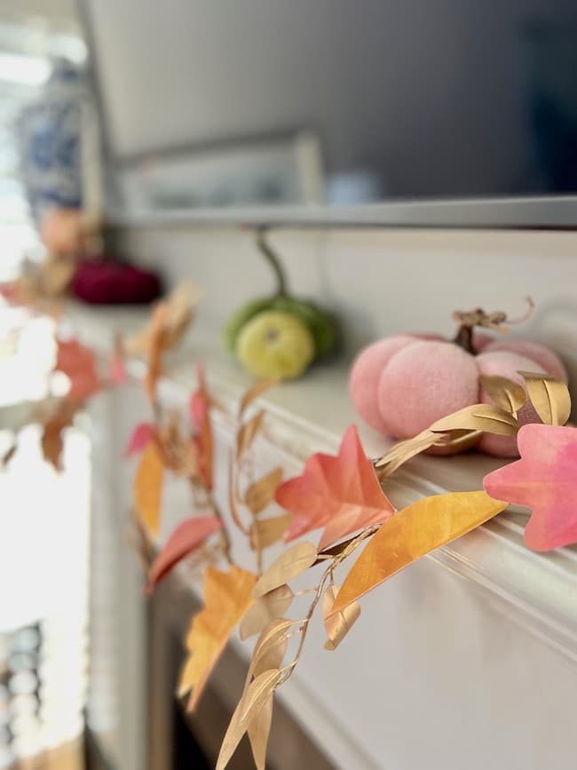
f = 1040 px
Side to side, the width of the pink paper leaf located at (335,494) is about 5.9 cm.
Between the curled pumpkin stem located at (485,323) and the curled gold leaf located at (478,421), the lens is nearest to the curled gold leaf.
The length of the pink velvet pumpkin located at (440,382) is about 12.5 cm.
